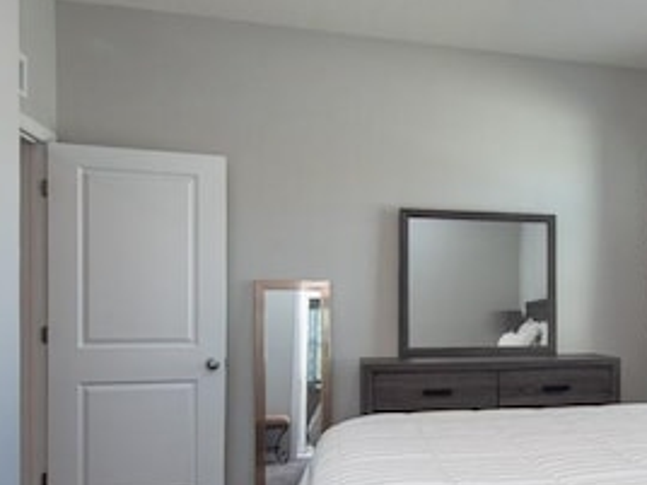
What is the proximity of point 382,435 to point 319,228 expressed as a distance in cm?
205

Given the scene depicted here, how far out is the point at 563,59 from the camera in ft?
13.0

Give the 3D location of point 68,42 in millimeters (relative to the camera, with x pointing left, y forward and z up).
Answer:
(1217, 3963, 1003)

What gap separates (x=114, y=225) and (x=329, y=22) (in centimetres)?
157

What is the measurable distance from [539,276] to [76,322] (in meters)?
2.52

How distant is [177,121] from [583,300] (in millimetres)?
2563

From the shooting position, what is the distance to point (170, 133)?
3.94 m

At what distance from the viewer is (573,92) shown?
13.1ft

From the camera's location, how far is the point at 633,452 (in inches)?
62.8

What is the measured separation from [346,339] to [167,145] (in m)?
1.42

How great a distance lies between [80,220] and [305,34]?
157 cm

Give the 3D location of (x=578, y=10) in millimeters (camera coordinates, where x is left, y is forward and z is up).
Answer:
(-1362, 3336, 1234)

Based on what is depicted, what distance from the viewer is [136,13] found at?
3.97 metres

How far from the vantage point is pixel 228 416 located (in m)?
3.79

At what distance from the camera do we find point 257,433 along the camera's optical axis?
148 inches

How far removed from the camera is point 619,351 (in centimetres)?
378

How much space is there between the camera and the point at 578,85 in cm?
399

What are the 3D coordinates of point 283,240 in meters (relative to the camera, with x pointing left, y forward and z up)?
(0.18, 3.90, 0.00)
